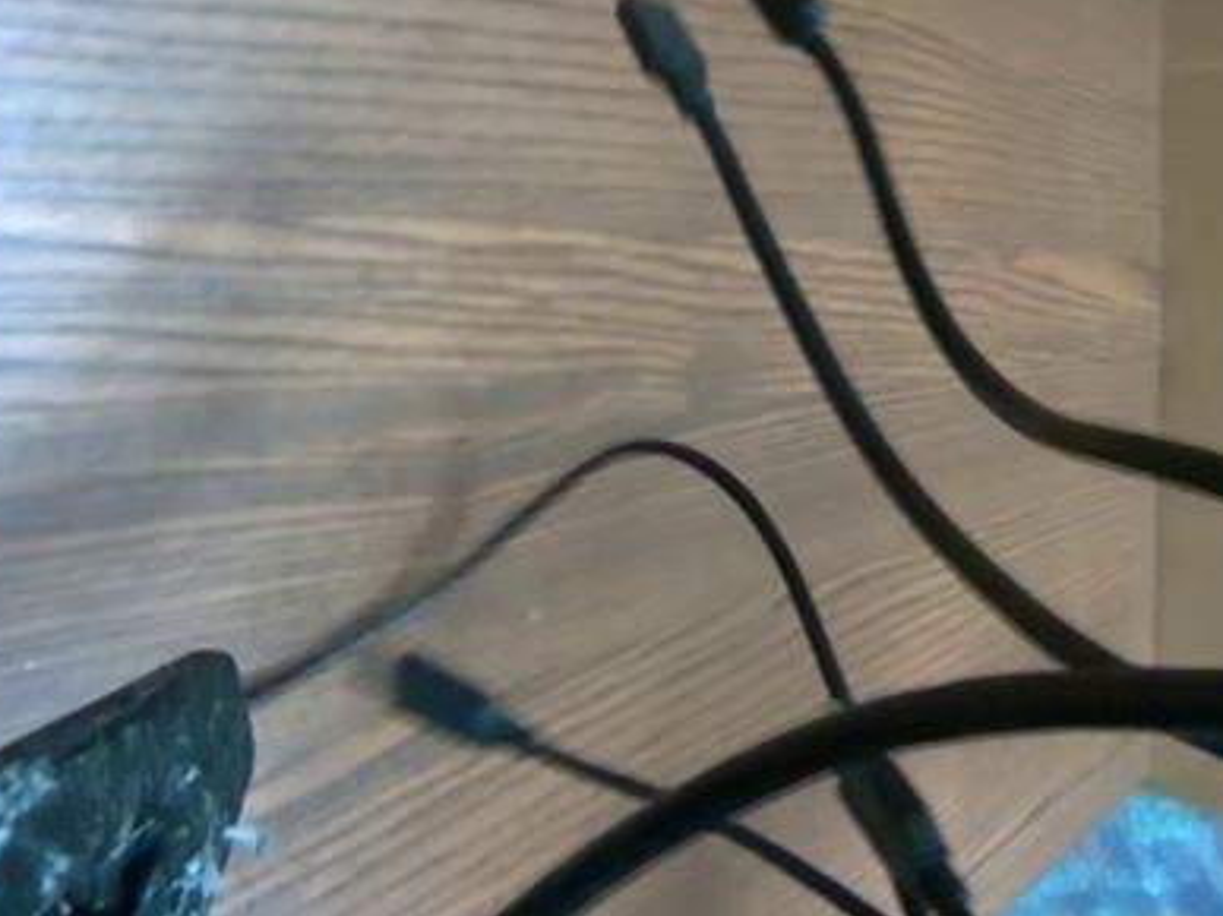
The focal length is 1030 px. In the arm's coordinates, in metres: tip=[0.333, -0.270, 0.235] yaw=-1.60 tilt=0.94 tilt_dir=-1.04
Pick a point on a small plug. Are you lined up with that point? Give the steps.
Small plug: pixel (772, 1)
Spot straight below the gripper: (14, 473)
Error right in the image ≈ 0.280 m
Error up in the image ≈ 0.187 m
Image right, in the arm's axes = (cos(yaw), sin(yaw)) = (cos(-1.60), sin(-1.60)) = (-0.029, -1.000)
Image up, in the arm's axes = (-sin(yaw), cos(yaw)) = (1.000, -0.029)
Move = error right × image right + error up × image up = 0.280 × (-0.029, -1.000) + 0.187 × (1.000, -0.029) = (0.179, -0.285) m
Target = tip + move = (0.333, -0.270) + (0.179, -0.285) = (0.512, -0.555) m
Distance to move = √(0.179² + (-0.285)²) = 0.337 m
Lined up (within 0.02 m)? 0.337 ≥ 0.02, so no
